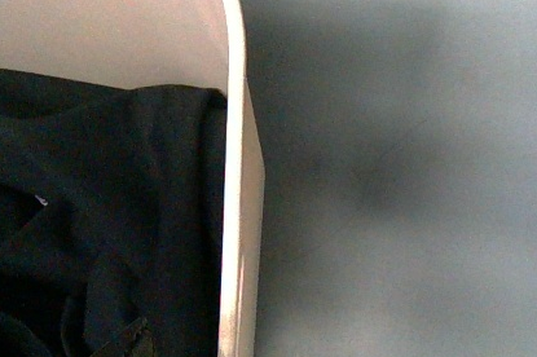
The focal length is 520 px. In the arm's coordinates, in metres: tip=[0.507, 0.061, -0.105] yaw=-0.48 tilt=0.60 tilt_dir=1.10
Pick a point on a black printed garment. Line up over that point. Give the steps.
Black printed garment: pixel (60, 202)
Where the gripper would land: (321, 276)
Offset right in the picture ~ -0.134 m
Offset up in the picture ~ 0.037 m
Picture right, in the arm's axes = (cos(yaw), sin(yaw)) = (cos(-0.48), sin(-0.48)) = (0.887, -0.462)
Picture up, in the arm's axes = (-sin(yaw), cos(yaw)) = (0.462, 0.887)
Move = offset right * picture right + offset up * picture up = -0.134 * (0.887, -0.462) + 0.037 * (0.462, 0.887) = (-0.102, 0.095) m
Target = tip + move = (0.507, 0.061) + (-0.102, 0.095) = (0.405, 0.156) m
Length of the move = sqrt((-0.102)**2 + 0.095**2) = 0.139 m
Lined up already (within 0.02 m)? 0.139 >= 0.02, so no
